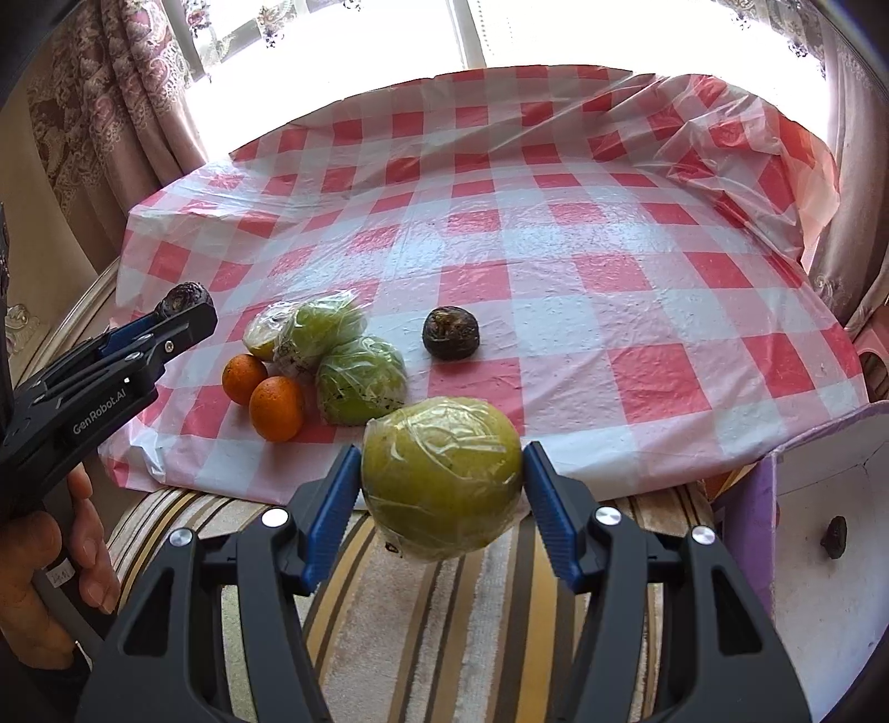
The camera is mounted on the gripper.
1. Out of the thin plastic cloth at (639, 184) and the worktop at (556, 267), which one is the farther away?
thin plastic cloth
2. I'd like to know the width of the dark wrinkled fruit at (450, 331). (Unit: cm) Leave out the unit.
3.7
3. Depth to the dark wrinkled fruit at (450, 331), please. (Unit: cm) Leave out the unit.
21.0
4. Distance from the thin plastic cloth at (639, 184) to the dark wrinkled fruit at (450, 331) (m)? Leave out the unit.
0.369
